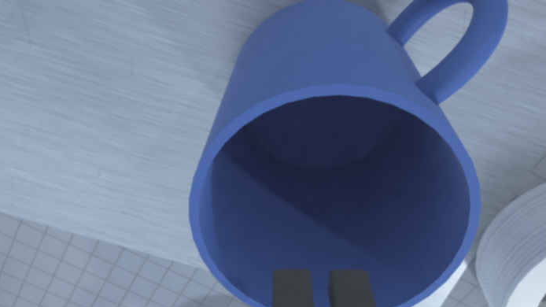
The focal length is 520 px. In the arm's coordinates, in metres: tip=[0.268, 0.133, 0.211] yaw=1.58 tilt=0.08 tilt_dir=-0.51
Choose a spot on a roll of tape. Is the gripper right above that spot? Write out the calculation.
Roll of tape: pixel (533, 263)
Where the gripper would land: (310, 74)
Gap right in the image: about 0.108 m
Gap up in the image: about -0.076 m
Image right, in the arm's axes = (cos(yaw), sin(yaw)) = (cos(1.58), sin(1.58)) = (-0.009, 1.000)
Image up, in the arm's axes = (-sin(yaw), cos(yaw)) = (-1.000, -0.009)
Move = gap right * image right + gap up * image up = 0.108 * (-0.009, 1.000) + (-0.076) * (-1.000, -0.009) = (0.075, 0.109) m
Target = tip + move = (0.268, 0.133) + (0.075, 0.109) = (0.343, 0.242) m
Distance to move = sqrt(0.075^2 + 0.109^2) = 0.132 m
Lined up (within 0.02 m)? 0.132 >= 0.02, so no
